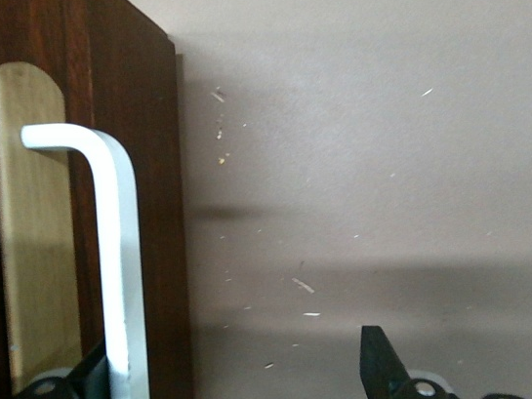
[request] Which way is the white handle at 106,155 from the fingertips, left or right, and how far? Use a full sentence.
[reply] Seen from the wrist camera, the white handle at 106,155 is offset from the fingertips by 4.4 cm left.
